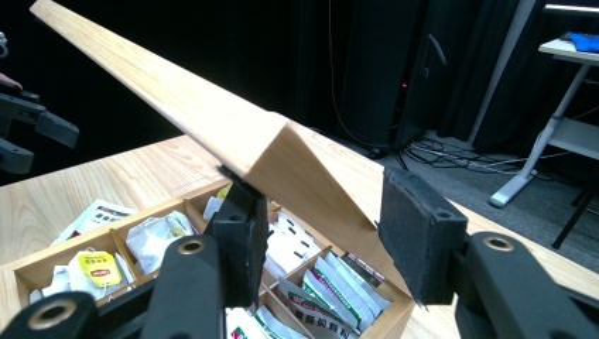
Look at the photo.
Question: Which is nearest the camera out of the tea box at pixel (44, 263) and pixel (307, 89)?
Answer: the tea box at pixel (44, 263)

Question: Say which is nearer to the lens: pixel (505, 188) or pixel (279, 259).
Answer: pixel (279, 259)

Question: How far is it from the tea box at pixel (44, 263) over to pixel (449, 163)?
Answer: around 2.01 m

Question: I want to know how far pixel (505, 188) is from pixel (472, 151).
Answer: around 0.45 m

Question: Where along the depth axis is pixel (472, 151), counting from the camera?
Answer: around 2.01 m

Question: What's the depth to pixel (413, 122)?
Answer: around 1.85 m

